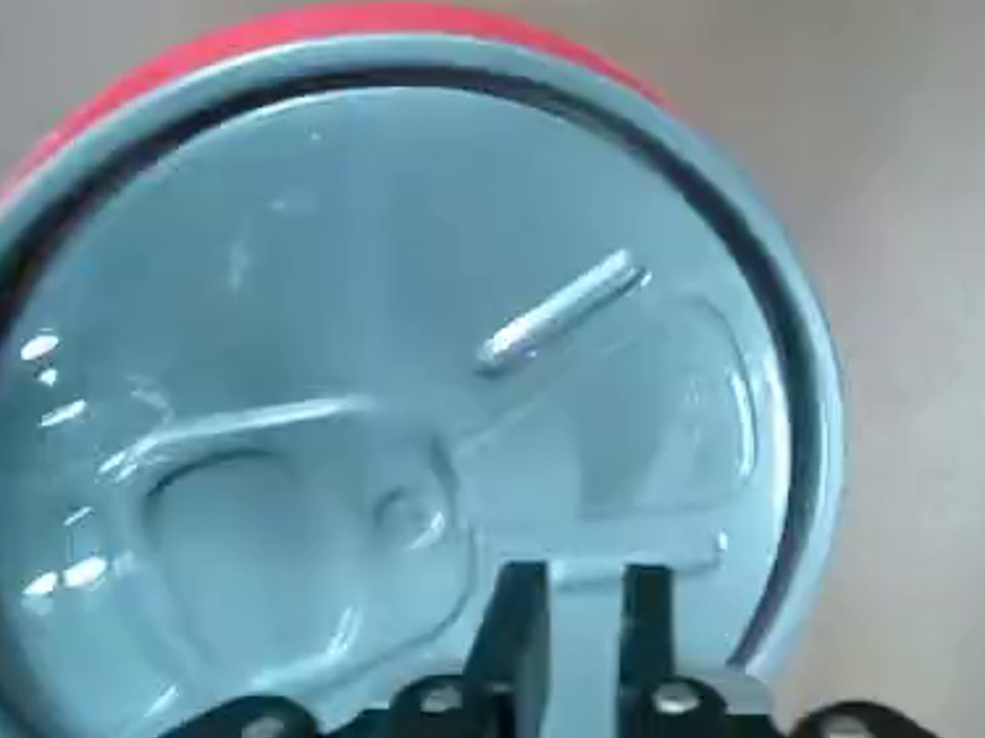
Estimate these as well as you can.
Question: How deep is the can relative to the fingertips, in the gripper's pointing direction? Tell me briefly.
Answer: 0.020 m along the approach axis.

Question: The can sideways from the fingers: how far? Tell me briefly.
Answer: Estimate: 0.037 m to the left.

